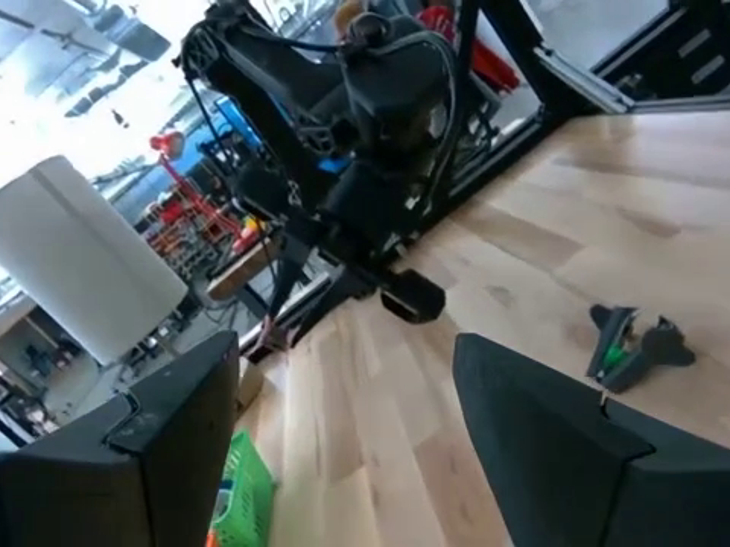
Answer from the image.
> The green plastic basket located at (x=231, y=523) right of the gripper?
no
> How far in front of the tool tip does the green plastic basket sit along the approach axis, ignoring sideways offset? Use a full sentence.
Along the gripper's pointing direction, the green plastic basket lies ahead of the fingertips by 20.3 centimetres.
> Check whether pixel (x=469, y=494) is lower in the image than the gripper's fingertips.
Yes.
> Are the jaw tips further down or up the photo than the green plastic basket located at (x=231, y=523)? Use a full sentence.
The jaw tips are further up in the photo.
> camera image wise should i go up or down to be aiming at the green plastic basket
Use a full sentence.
In the gripper's camera frame, the direction toward the green plastic basket is down.
